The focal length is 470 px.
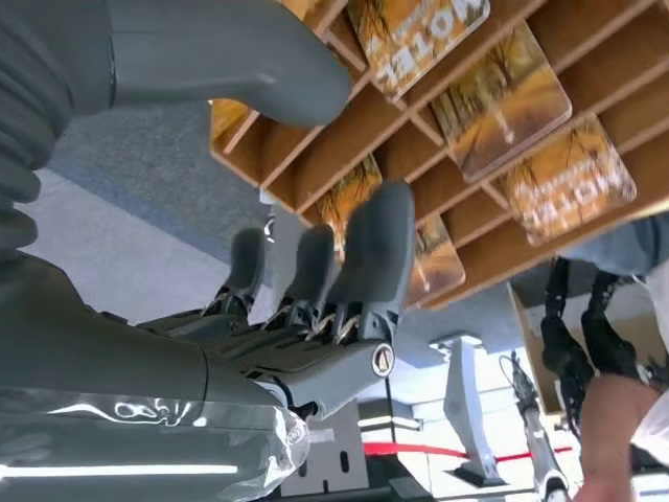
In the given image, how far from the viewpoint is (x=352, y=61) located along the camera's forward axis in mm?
218

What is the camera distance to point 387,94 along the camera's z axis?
0.212 m

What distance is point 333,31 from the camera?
0.213 meters

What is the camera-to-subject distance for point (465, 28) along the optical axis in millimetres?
181

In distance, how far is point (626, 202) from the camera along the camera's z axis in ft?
0.675

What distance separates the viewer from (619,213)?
221 millimetres

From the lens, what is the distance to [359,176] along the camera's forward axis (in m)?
0.268

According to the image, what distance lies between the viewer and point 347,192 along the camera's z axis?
0.274 metres
